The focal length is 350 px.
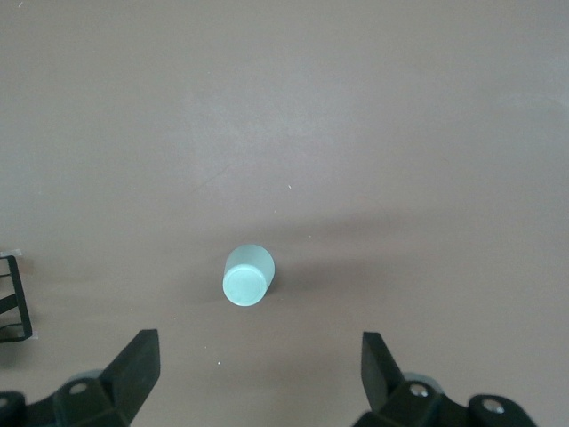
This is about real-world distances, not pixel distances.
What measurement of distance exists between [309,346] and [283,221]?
20.4 centimetres

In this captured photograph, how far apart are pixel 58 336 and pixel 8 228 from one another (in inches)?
7.18

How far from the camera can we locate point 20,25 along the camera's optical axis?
478mm

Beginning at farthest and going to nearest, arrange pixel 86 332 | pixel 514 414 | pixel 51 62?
pixel 86 332 > pixel 51 62 > pixel 514 414

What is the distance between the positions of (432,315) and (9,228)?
0.661 meters

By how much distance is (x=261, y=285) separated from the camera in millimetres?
439

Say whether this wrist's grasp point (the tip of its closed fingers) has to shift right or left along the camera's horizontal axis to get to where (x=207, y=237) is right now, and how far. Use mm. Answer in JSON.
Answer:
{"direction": "left", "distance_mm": 108}

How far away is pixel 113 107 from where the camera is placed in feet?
1.616

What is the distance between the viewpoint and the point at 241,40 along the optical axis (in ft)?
1.590

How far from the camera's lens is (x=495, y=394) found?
1.822ft

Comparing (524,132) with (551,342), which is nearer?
(524,132)

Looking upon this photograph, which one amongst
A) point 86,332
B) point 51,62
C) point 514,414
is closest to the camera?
point 514,414

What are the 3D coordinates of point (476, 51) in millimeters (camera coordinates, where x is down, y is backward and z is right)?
(-236, -491, 274)

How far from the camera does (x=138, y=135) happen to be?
498mm

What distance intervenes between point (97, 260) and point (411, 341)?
1.651 ft

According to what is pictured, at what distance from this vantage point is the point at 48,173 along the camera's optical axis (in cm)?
50.3

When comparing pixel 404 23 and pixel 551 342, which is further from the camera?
pixel 551 342

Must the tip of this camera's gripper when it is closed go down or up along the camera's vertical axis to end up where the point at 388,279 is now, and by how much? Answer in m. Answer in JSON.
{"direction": "down", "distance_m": 0.040}

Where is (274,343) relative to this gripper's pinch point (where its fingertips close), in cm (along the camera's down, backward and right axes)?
(14.3, -37.6, -0.9)

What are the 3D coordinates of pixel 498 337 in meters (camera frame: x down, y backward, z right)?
(0.196, -0.544, 0.338)

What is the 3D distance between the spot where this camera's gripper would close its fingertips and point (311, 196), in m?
0.363

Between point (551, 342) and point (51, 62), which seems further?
point (551, 342)

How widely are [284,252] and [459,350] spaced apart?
0.324m

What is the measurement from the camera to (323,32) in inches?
19.09

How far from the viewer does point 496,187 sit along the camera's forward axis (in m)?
0.515

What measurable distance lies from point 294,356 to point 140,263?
27.9cm

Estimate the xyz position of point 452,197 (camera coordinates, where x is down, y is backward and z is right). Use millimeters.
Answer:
(-26, -516, 249)
